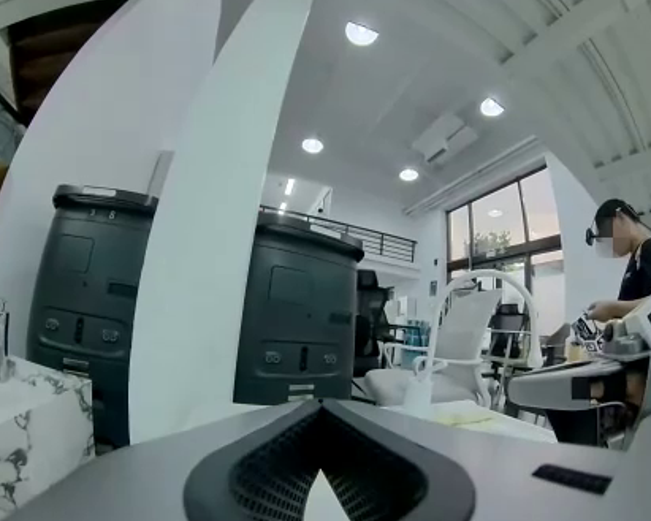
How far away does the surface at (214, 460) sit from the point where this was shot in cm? 5.1
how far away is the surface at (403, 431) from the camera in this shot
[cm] 7.0
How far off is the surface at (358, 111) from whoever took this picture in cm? 504.3
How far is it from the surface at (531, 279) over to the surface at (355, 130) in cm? 525.8
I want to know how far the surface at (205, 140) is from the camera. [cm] 49.5
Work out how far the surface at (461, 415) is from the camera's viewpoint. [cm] 46.2
